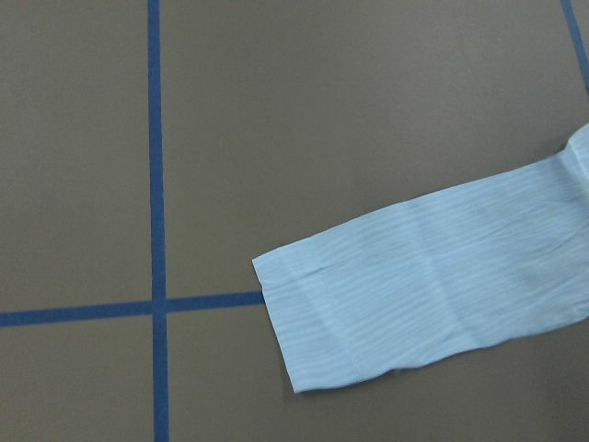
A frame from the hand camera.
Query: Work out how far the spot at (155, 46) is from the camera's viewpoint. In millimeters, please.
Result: ~366 millimeters
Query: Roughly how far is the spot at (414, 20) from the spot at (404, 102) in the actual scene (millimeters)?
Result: ~88 millimeters
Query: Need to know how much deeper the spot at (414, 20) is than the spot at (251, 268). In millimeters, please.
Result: ~72 millimeters
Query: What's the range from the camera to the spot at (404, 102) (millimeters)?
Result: ~378 millimeters
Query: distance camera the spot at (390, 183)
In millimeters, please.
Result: ~358 millimeters
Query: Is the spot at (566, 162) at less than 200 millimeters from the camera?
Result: nope
